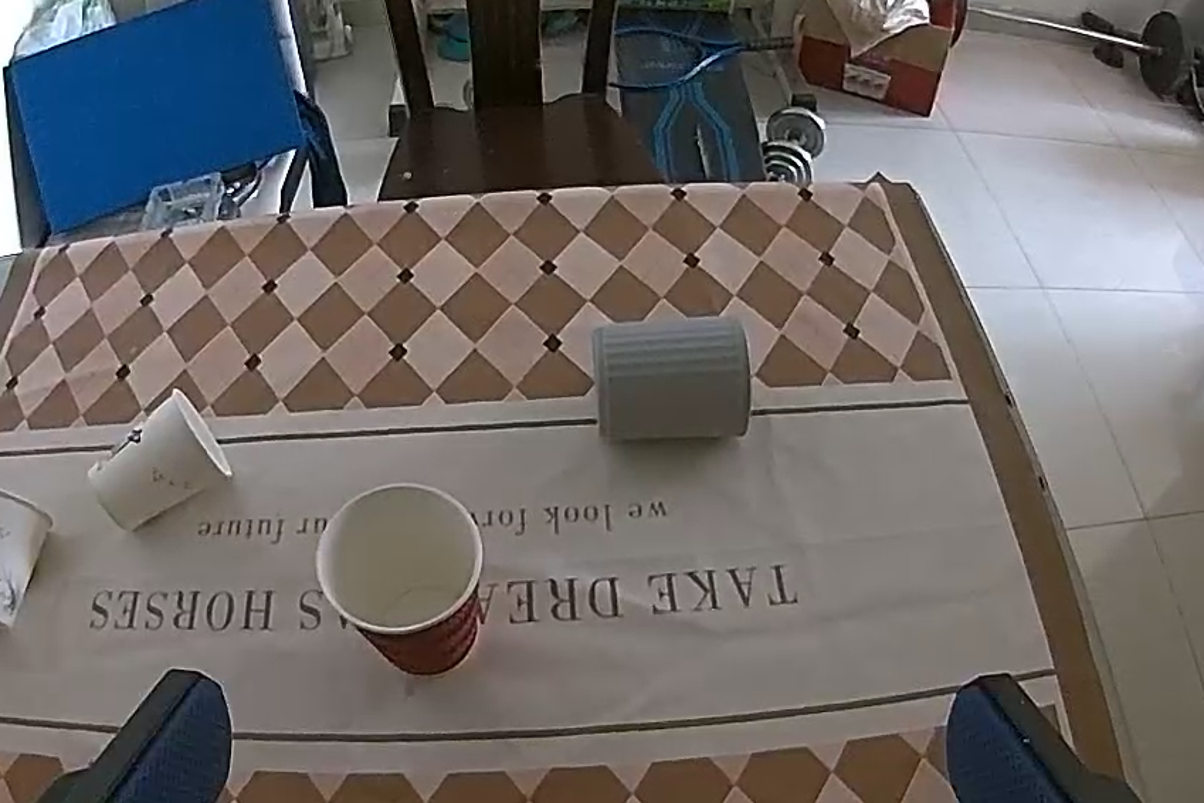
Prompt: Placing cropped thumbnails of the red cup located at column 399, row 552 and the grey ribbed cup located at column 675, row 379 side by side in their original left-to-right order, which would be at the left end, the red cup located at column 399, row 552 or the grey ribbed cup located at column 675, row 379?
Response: The red cup

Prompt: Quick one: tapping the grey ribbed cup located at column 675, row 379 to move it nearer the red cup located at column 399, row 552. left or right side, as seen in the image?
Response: Right

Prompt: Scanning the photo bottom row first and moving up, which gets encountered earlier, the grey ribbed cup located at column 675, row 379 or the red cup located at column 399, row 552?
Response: The red cup

